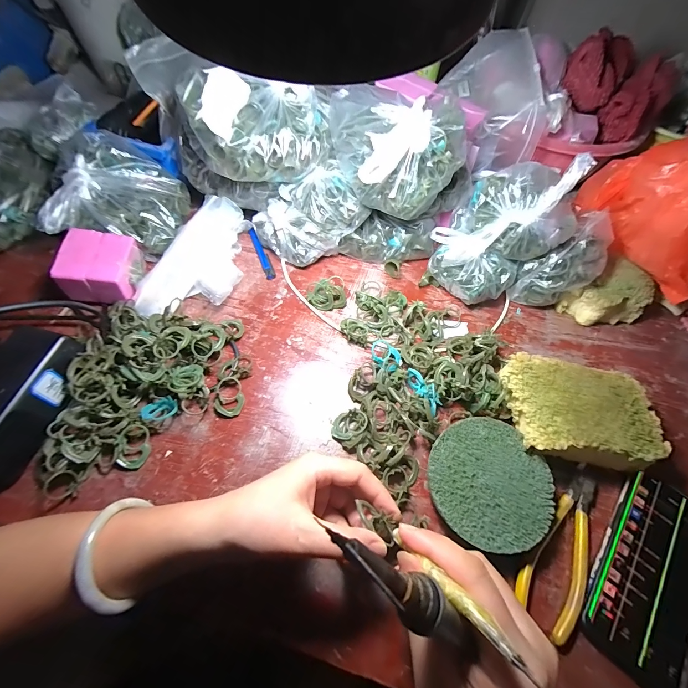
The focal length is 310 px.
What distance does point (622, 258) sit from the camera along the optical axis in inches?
15.88

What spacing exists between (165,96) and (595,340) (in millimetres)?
614

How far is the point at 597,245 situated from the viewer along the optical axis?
36.0 cm

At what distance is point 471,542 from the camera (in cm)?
25.7

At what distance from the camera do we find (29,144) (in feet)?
1.308

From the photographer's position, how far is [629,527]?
0.928ft

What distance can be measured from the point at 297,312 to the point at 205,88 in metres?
0.244

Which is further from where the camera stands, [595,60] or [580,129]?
[580,129]

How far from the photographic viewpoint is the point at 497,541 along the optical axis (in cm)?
25.9

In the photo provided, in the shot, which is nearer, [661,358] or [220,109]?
[220,109]

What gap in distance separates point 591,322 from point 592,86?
30.8 centimetres

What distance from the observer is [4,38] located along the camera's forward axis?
53.1cm

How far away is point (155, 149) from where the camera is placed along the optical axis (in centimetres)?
38.6

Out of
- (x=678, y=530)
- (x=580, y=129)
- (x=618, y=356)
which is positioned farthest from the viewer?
(x=580, y=129)

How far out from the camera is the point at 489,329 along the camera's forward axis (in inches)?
15.42

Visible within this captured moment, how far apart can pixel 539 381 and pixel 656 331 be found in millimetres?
234

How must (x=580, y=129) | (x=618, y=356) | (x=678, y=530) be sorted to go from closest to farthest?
(x=678, y=530) < (x=618, y=356) < (x=580, y=129)

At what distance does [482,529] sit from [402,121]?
1.278ft

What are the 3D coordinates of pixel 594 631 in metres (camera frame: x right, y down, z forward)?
(0.199, 0.229, 0.247)

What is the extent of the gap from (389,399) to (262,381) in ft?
0.452

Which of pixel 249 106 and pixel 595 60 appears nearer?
pixel 249 106

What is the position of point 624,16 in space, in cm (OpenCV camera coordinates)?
(71.6, -83.8, 79.4)

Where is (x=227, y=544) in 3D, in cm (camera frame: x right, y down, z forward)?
(-7.6, 13.2, 20.4)
